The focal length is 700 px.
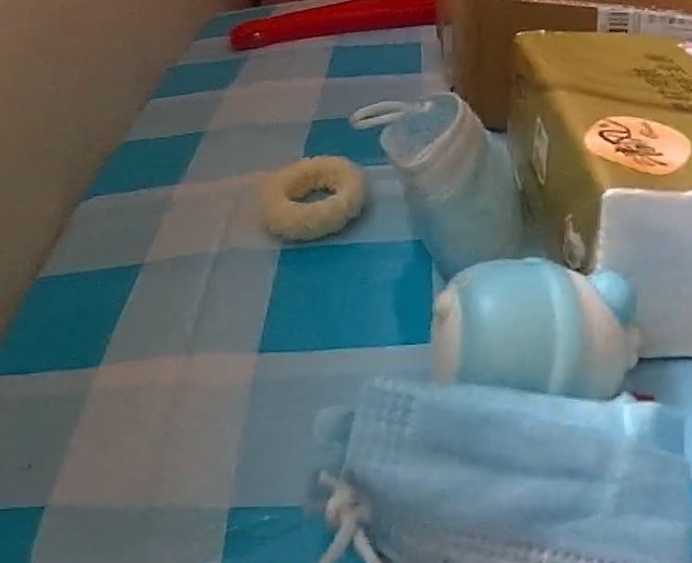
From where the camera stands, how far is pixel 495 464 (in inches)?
5.17

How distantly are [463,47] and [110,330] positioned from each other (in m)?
0.187

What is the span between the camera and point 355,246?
25.5cm

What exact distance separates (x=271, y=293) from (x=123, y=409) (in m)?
0.065

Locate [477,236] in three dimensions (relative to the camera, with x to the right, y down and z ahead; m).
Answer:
(0.039, -0.014, 0.205)

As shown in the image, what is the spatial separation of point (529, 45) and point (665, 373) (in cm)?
13.5

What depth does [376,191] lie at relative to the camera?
28.5 centimetres

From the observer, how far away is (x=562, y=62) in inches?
8.97

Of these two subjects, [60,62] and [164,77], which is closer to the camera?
[60,62]

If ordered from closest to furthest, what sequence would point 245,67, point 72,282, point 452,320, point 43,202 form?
point 452,320
point 72,282
point 43,202
point 245,67

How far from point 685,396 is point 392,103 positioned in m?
0.211

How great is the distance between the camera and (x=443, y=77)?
0.379 meters

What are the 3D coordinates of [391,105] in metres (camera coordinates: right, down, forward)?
(0.020, -0.087, 0.336)

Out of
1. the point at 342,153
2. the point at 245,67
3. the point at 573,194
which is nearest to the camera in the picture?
the point at 573,194

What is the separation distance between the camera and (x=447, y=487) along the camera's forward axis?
0.431ft

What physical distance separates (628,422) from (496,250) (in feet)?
0.290

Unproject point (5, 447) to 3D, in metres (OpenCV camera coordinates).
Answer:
(-0.112, 0.047, 0.200)

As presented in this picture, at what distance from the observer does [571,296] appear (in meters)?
0.153

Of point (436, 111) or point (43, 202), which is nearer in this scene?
point (436, 111)

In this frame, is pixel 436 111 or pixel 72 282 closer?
pixel 436 111

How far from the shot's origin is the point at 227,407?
7.86 inches

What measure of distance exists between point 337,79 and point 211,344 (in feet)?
0.719

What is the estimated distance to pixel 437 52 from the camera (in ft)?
1.358
